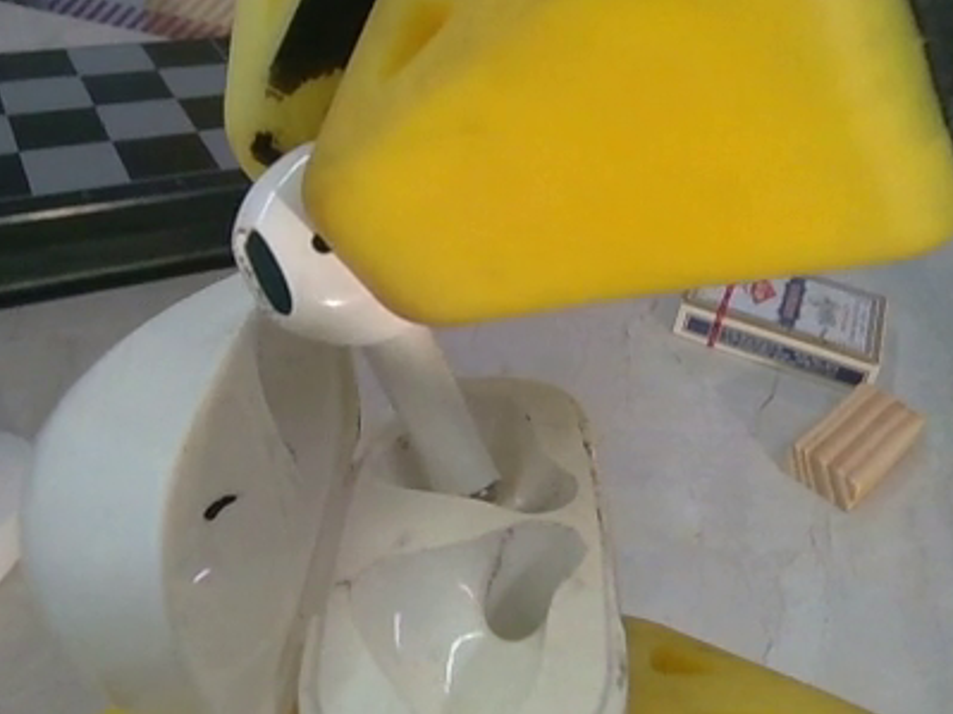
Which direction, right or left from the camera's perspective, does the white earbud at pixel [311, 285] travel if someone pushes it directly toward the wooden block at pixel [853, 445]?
Right
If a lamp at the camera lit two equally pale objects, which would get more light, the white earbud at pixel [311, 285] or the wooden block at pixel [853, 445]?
The white earbud
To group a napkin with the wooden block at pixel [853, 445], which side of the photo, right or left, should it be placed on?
Right
